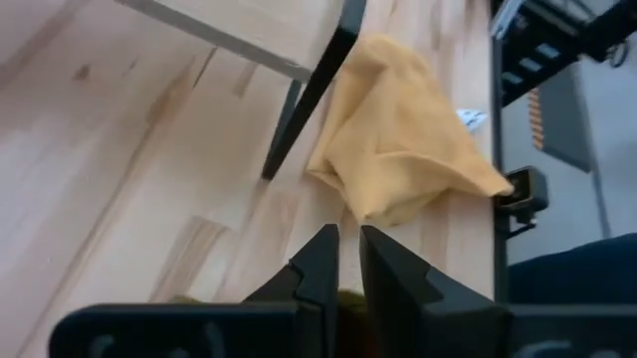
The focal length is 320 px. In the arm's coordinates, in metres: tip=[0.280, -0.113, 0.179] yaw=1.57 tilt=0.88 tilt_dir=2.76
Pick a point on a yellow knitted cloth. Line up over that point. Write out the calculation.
Yellow knitted cloth: pixel (398, 140)
Where the gripper would land: (236, 299)
Error right in the image ≈ 0.158 m
Error up in the image ≈ 0.176 m
Image right, in the arm's axes = (cos(yaw), sin(yaw)) = (cos(1.57), sin(1.57)) = (0.001, 1.000)
Image up, in the arm's axes = (-sin(yaw), cos(yaw)) = (-1.000, 0.001)
Move = error right × image right + error up × image up = 0.158 × (0.001, 1.000) + 0.176 × (-1.000, 0.001) = (-0.176, 0.158) m
Goal = tip + move = (0.280, -0.113) + (-0.176, 0.158) = (0.104, 0.045) m
Length of the move = √((-0.176)² + 0.158²) = 0.237 m
Lined up already (within 0.02 m)? 0.237 ≥ 0.02, so no
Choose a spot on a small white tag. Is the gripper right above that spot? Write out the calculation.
Small white tag: pixel (470, 118)
Where the gripper would land: (236, 299)
Error right in the image ≈ 0.309 m
Error up in the image ≈ 0.263 m
Image right, in the arm's axes = (cos(yaw), sin(yaw)) = (cos(1.57), sin(1.57)) = (0.001, 1.000)
Image up, in the arm's axes = (-sin(yaw), cos(yaw)) = (-1.000, 0.001)
Move = error right × image right + error up × image up = 0.309 × (0.001, 1.000) + 0.263 × (-1.000, 0.001) = (-0.263, 0.309) m
Goal = tip + move = (0.280, -0.113) + (-0.263, 0.309) = (0.017, 0.196) m
Length of the move = √((-0.263)² + 0.309²) = 0.406 m
Lined up (within 0.02 m)? 0.406 ≥ 0.02, so no
